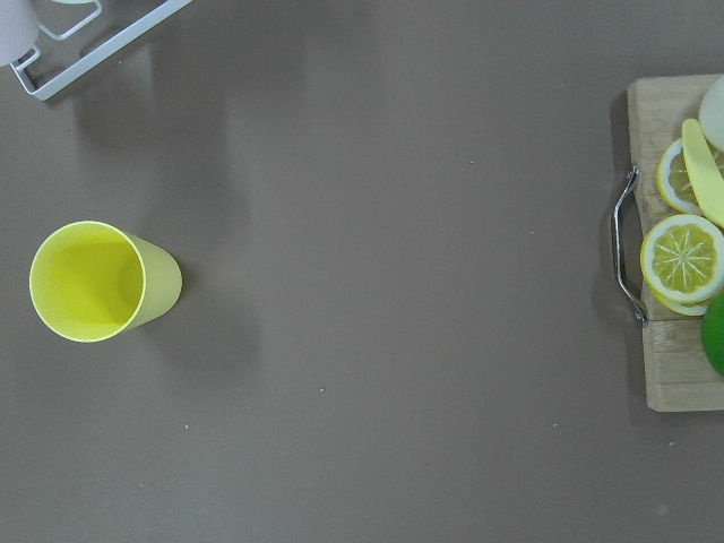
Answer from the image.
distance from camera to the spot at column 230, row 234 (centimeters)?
40.4cm
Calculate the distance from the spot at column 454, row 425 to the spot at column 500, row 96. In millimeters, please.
248mm
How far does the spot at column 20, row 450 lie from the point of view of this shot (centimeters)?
41.0cm
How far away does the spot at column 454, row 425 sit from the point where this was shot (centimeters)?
39.0cm
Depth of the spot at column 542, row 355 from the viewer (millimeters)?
387mm
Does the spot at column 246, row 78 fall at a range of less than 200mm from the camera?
no
